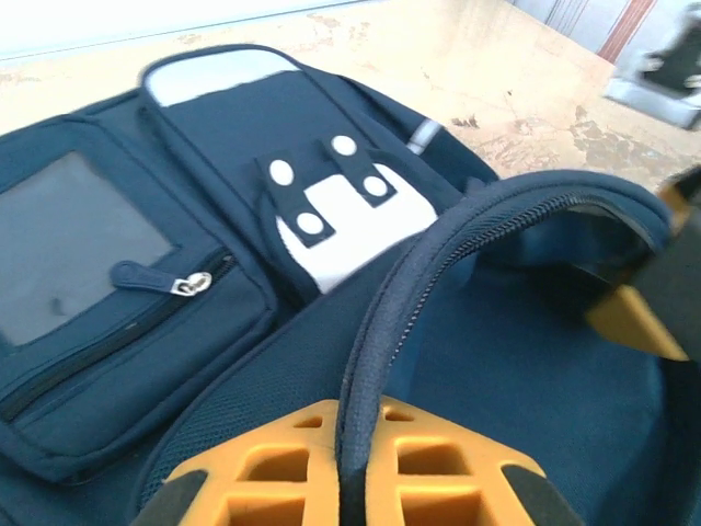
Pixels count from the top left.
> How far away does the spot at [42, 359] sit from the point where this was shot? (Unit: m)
about 0.179 m
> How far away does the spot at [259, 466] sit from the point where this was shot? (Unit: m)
about 0.071 m
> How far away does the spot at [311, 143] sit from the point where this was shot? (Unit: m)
about 0.276 m
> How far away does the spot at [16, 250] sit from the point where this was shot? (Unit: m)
about 0.207 m
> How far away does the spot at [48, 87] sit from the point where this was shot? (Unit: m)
about 0.393 m
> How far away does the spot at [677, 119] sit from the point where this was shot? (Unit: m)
about 0.184 m
